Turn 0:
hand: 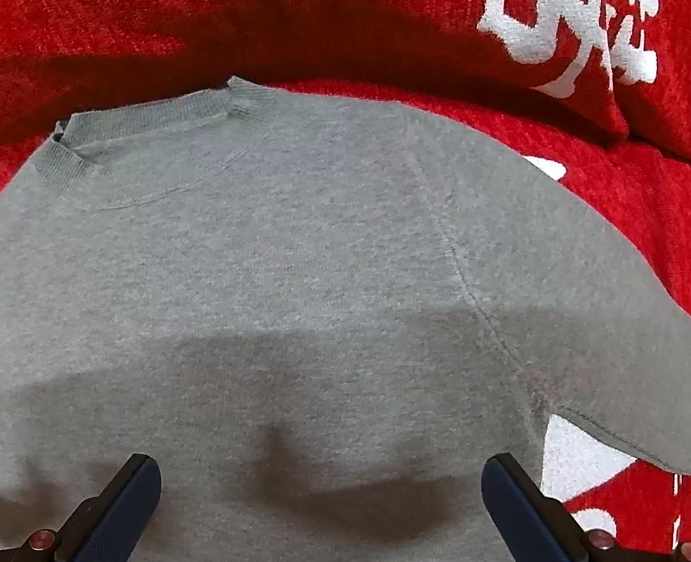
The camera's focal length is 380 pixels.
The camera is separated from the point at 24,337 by 18.4 centimetres.
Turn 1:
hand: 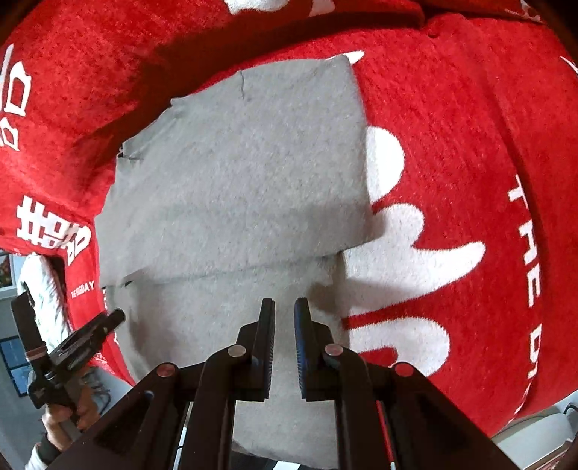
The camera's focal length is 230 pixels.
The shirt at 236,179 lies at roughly 18.4 centimetres from the camera.
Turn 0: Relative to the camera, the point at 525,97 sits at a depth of 23.0 centimetres.
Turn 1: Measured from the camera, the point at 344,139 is 15.6 centimetres away.
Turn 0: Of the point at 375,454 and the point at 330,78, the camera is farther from the point at 330,78.
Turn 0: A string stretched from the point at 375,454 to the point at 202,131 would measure 22.2 centimetres.
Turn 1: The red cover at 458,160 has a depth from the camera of 12.8 centimetres.
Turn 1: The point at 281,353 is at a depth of 16.6 centimetres.
